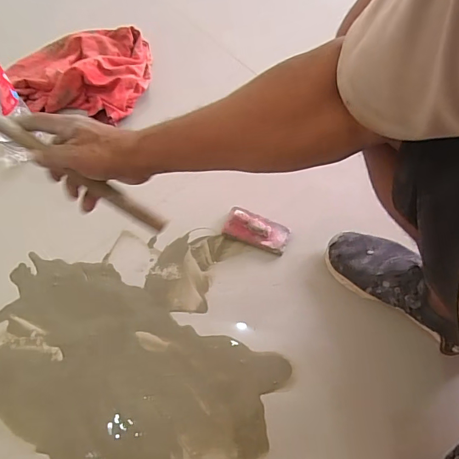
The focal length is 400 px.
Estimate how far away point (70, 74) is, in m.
0.851
